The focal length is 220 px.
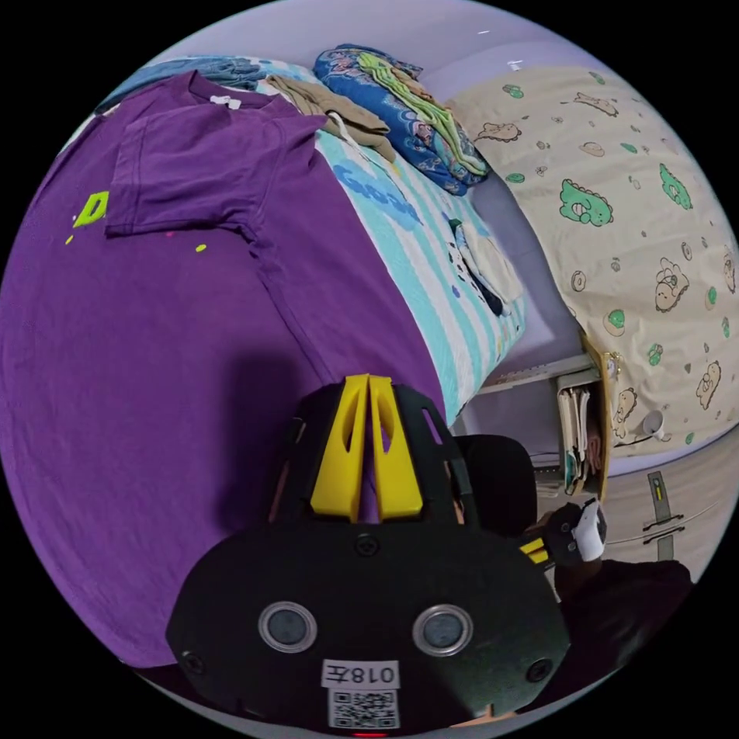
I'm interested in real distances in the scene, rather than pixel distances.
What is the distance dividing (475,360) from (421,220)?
36.3cm

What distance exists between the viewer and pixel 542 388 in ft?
2.603

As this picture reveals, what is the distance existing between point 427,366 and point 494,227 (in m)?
1.151

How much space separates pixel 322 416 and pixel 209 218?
0.586 ft

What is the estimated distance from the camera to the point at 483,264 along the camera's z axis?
62.4cm

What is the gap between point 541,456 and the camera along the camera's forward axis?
0.993 metres

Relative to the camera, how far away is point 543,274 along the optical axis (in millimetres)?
798

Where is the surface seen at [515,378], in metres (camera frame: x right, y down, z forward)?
(0.652, 0.035, 0.842)

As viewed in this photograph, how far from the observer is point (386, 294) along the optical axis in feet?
0.748

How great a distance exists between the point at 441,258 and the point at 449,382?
0.323m

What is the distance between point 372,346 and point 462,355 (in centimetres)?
24.2

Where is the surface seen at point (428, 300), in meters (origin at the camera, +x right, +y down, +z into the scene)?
(0.094, -0.113, 0.336)

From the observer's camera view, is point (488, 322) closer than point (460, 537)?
No

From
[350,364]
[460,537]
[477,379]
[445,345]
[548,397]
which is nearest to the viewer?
[460,537]

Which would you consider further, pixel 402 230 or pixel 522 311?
pixel 522 311

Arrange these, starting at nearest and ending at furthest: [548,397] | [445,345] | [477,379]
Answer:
1. [445,345]
2. [477,379]
3. [548,397]

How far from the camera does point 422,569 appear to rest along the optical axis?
3.8 centimetres

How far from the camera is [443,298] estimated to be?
0.389 metres

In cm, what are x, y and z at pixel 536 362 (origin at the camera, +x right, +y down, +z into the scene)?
(92.1, -4.8, 99.2)

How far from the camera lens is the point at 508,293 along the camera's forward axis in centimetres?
73.9

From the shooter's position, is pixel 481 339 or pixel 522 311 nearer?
pixel 481 339

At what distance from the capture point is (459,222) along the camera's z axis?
0.625 meters

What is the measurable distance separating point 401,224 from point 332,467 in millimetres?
434
